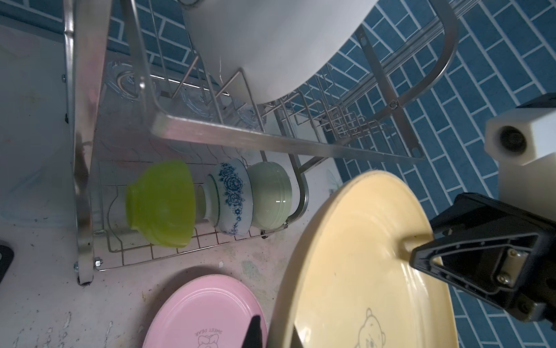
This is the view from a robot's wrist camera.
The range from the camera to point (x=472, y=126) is 64.5 centimetres.
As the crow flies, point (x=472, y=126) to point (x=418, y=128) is 12.7 centimetres.
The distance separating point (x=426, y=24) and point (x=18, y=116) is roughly 94.5 centimetres.
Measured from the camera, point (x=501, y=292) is 16.0 centimetres away.
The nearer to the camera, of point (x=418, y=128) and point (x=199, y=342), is point (x=199, y=342).
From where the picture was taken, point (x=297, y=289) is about 7.1 centimetres away.
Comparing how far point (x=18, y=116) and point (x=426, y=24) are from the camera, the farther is point (x=426, y=24).
